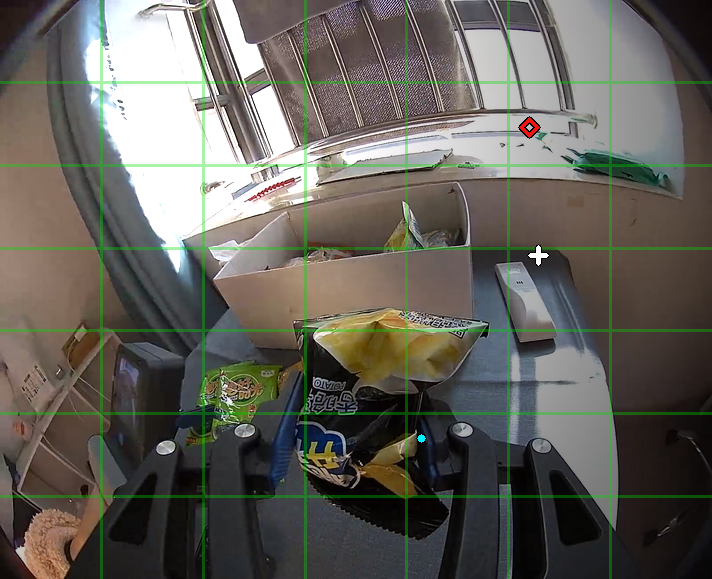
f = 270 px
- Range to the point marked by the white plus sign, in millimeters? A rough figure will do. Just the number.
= 355
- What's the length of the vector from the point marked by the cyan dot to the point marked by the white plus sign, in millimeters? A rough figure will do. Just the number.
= 408
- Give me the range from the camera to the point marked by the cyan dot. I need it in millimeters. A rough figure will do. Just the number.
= 80
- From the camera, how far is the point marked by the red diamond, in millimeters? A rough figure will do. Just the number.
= 610
